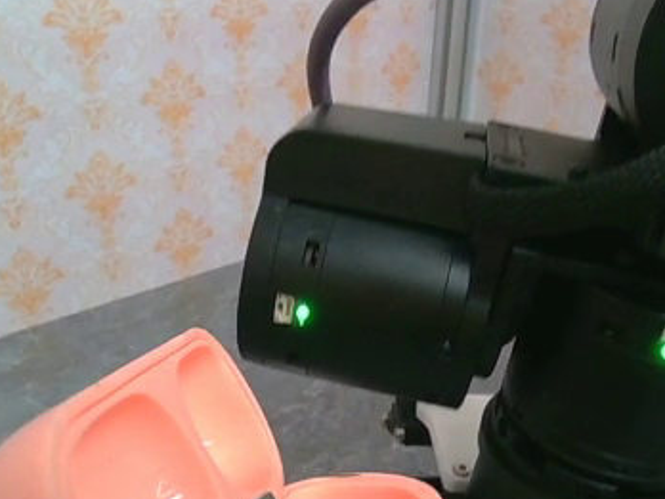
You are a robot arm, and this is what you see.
Question: Depth estimate for the spot at (x=660, y=329), please.
Answer: 160 mm.

Question: Let me know the depth of the spot at (x=289, y=182).
Answer: 178 mm.

Question: How far apart, point to point, are the spot at (x=646, y=176) and the spot at (x=6, y=218)?
Answer: 507 mm.

Question: Estimate the real-world distance between the spot at (x=151, y=228) and the spot at (x=472, y=222).
Answer: 510 mm.

